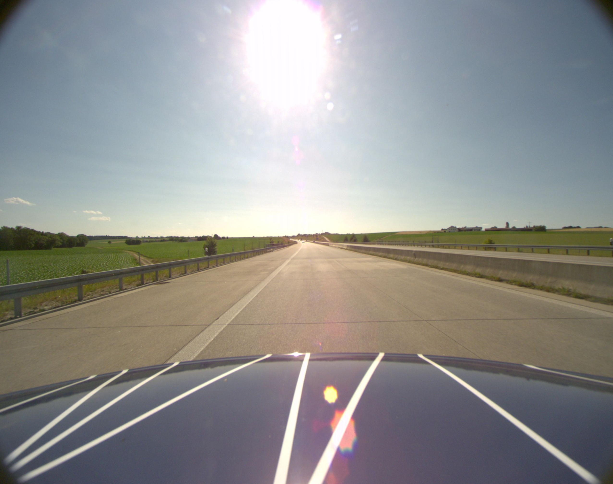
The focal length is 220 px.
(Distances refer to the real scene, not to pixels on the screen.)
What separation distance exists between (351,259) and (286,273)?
784cm

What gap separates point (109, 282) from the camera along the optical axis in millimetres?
7124

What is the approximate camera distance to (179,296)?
23.6 ft

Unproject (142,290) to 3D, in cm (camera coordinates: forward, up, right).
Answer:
(837, -184, -625)

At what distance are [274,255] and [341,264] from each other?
43.8ft

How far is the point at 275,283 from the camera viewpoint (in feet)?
29.3

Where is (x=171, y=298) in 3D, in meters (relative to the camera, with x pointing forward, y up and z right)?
(6.99, -1.79, -4.31)

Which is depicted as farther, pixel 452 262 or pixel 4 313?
pixel 452 262

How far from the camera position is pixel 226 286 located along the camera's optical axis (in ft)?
28.3

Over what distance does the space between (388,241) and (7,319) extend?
204 feet

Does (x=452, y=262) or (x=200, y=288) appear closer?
(x=200, y=288)

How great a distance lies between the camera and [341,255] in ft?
71.9

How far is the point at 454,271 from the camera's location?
9716mm

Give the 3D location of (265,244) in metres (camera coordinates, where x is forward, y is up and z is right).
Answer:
(40.40, -0.45, -7.51)

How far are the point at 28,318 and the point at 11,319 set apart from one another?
1.05ft

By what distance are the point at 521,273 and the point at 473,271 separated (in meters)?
2.00

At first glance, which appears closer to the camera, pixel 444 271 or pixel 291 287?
pixel 291 287

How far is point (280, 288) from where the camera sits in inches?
309

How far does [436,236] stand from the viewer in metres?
39.2

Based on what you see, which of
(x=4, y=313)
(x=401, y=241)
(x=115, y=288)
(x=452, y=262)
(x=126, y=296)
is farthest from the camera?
(x=401, y=241)

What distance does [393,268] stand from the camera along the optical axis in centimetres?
1203

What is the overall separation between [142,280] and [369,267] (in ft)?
38.0

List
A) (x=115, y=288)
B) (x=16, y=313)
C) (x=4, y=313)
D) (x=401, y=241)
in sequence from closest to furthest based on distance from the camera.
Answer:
(x=4, y=313) < (x=16, y=313) < (x=115, y=288) < (x=401, y=241)
